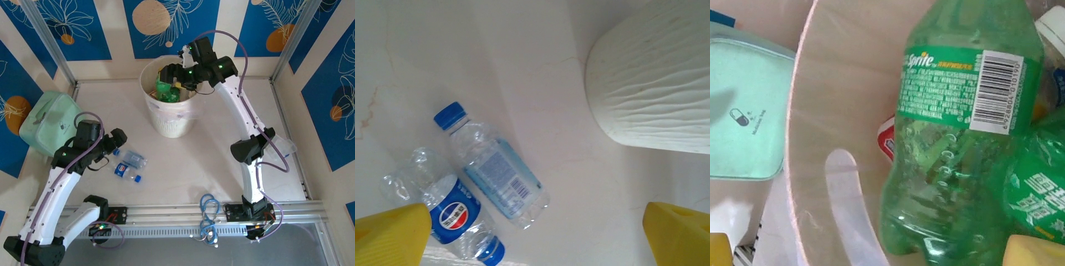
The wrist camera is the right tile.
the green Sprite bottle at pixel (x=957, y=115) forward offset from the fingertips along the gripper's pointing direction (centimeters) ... 5.5
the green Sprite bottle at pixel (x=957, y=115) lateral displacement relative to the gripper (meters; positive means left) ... -0.037
